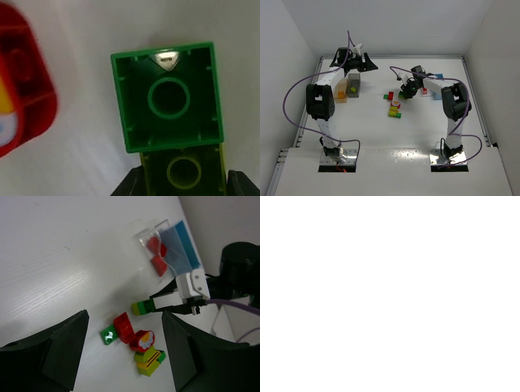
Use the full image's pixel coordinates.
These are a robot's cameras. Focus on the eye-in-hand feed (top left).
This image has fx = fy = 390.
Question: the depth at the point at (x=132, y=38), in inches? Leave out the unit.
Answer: 6.7

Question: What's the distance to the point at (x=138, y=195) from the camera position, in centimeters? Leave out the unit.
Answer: 12.1

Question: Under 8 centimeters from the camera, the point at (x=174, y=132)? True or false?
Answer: false

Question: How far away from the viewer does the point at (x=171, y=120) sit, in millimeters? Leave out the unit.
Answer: 130

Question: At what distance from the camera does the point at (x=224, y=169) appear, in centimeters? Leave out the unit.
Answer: 14.1

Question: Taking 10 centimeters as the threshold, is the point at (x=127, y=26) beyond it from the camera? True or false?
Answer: true

